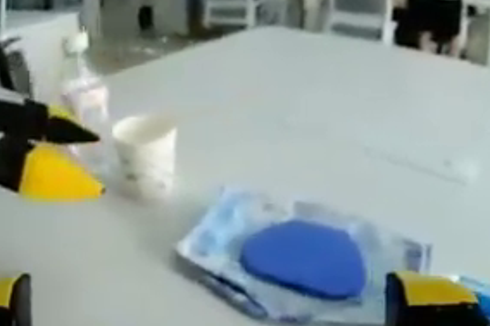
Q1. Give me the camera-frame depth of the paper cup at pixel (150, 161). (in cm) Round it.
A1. 37

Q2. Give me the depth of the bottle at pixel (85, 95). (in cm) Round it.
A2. 42

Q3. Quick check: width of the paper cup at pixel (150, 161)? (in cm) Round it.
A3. 6

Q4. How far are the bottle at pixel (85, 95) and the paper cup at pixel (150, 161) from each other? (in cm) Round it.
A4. 12

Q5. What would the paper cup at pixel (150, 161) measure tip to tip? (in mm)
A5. 93

